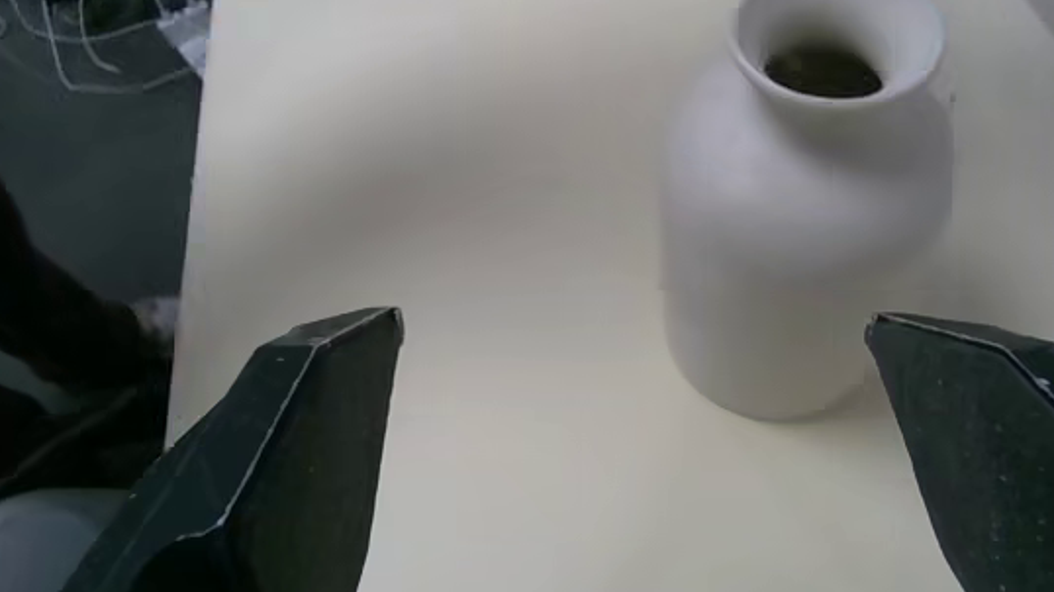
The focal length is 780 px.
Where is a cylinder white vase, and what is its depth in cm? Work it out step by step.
Position in the image: (806, 204)
Endpoints: (663, 191), (951, 191)
Apparent size = 951 - 663 = 288 px
Physical size: about 7.6 cm
Depth = focal length * physical size / apparent size = 780 * 7.6 / 288 = 20.6 cm
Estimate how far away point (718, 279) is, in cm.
22.5
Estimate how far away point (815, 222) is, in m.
0.19
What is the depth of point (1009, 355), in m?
0.08
